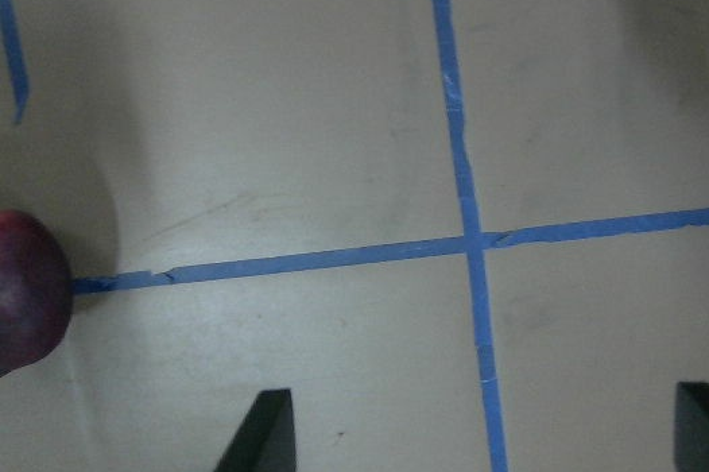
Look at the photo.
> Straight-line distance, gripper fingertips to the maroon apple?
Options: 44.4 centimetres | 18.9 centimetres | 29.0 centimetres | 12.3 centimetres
29.0 centimetres
